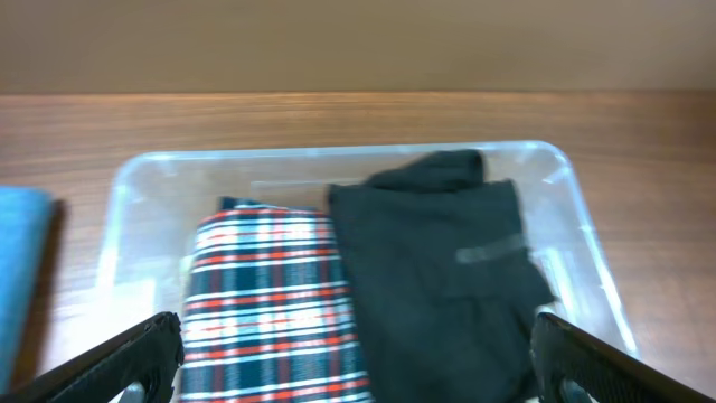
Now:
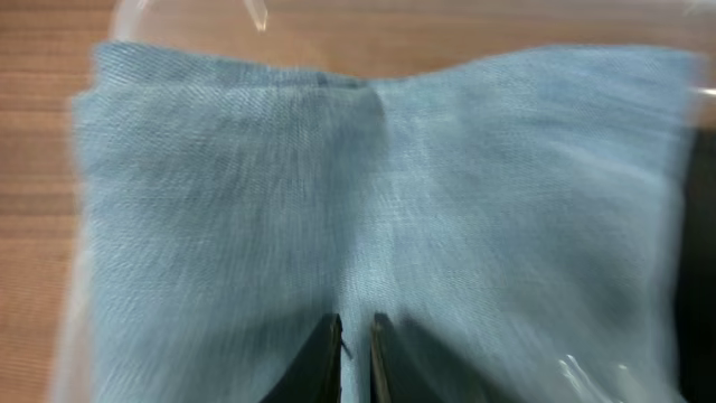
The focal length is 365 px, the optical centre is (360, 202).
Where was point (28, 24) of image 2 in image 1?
[19, 181]
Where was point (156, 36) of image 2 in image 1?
[107, 179]
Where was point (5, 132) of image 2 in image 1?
out of view
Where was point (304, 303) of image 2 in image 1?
hidden
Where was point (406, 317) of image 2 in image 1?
hidden
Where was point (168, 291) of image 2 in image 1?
hidden
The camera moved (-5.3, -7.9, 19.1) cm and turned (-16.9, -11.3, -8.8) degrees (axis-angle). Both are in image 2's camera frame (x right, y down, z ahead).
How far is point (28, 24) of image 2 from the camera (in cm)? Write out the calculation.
In image 1: (19, 181)
Lens distortion: small
Corrected for the turn = (19, 181) rotated by (16.9, 11.3, 8.8) degrees = (129, 35)
Shift in x = 129 − 28 = 101 px
Pixels from centre = 129 − 360 = -231 px
Depth = (focal length × move right − pixels from centre × move ahead) / shift = (365 × (-5.3) − (-231) × 19.1) / 101 = (-1934.5 − (-4412.1)) / 101 = 2477.6 / 101 = 24.5 cm
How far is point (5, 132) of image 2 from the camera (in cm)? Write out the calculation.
In image 1: out of view, so can't triangulate
Depth ≈ 24.7 cm
